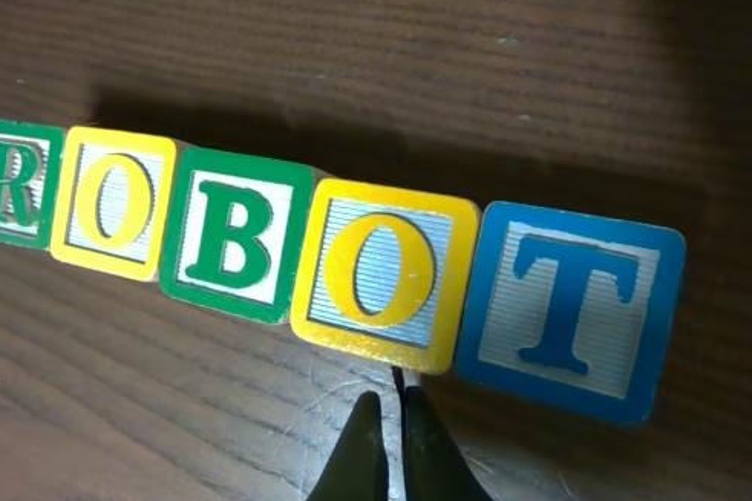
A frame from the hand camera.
1. If this camera image were flipped horizontally once, which side of the yellow cube @ (x=117, y=163) would the block @ (x=576, y=271) be on: right or left?
left
2. Sweeping a sheet leftward across the whole view, which ends up covered first: the yellow cube @ (x=117, y=163) or the block @ (x=576, y=271)?
the block
3. Plotting raw top-origin pixel (x, y) centers on a standard y-up chart, which point sits nearer the chart's bottom, the yellow cube @ (x=117, y=163) or the block @ (x=576, y=271)?
the yellow cube
4. Which of the yellow cube @ (x=117, y=163) or the block @ (x=576, y=271) would a wiper moving downward from the image's top border reach sooner?
the yellow cube
